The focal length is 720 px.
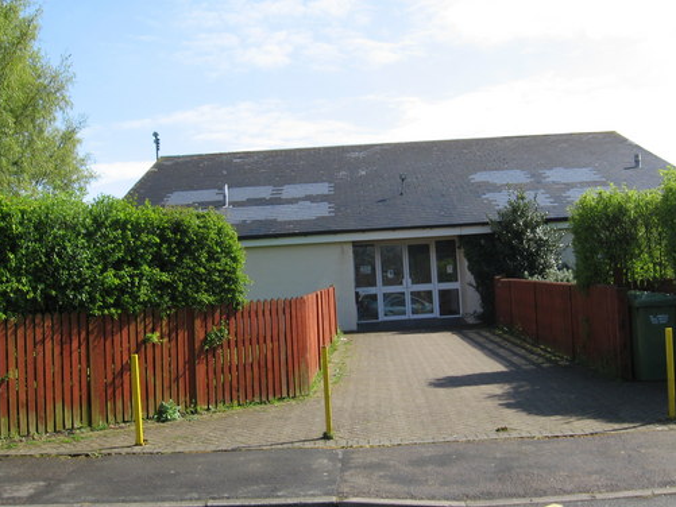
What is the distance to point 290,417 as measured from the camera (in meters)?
9.19

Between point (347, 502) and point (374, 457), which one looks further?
point (374, 457)

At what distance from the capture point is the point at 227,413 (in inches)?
377

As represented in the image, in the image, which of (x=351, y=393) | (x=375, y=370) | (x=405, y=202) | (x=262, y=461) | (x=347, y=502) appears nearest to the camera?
(x=347, y=502)

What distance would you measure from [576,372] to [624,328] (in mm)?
1307

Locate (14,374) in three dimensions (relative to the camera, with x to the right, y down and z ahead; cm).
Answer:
(-385, 144, 863)

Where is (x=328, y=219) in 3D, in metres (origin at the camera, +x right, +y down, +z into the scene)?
(-0.28, -1.03, 21.67)

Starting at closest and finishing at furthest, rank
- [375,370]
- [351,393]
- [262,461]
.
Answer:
[262,461] < [351,393] < [375,370]

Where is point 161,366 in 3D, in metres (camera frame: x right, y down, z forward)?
(-2.31, 1.48, 9.46)

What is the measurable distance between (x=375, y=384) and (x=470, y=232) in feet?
34.4

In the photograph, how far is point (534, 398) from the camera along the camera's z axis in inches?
382

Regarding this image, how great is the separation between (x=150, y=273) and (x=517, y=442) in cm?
501

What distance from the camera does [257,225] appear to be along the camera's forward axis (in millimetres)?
21608

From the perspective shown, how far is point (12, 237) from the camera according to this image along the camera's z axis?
28.0 ft

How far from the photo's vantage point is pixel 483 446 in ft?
24.1

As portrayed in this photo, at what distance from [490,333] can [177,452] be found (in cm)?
1193

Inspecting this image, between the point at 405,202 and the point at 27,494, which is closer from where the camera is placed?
the point at 27,494

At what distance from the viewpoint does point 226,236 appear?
32.2 ft

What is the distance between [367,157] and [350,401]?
1793cm

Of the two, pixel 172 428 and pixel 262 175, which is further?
pixel 262 175

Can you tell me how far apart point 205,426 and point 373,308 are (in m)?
13.2

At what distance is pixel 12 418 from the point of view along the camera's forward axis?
338 inches

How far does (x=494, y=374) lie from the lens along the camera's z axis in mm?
11810
